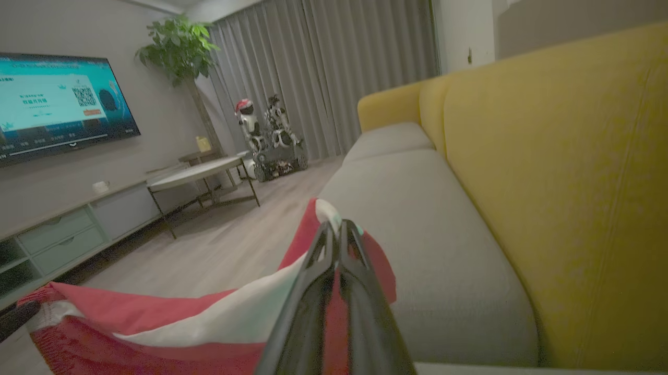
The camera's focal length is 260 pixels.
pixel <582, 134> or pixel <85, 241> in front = Pixel <582, 134>.
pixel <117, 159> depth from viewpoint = 2.3 m.
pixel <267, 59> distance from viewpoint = 3.4 m.
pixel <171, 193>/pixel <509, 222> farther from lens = Pixel <171, 193>.
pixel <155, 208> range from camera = 2.3 m.
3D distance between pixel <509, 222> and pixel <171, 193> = 2.7 m.
